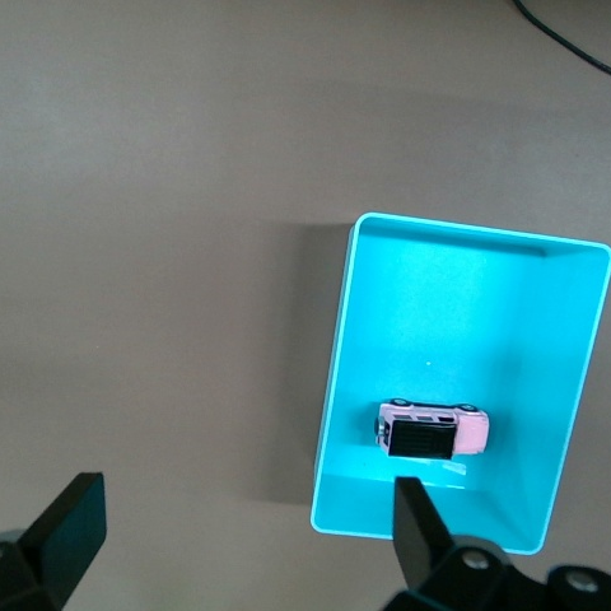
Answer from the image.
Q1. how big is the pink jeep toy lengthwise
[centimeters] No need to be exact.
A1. 12

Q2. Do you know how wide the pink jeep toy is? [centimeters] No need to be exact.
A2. 6

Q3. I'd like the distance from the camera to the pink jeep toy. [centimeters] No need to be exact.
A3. 51

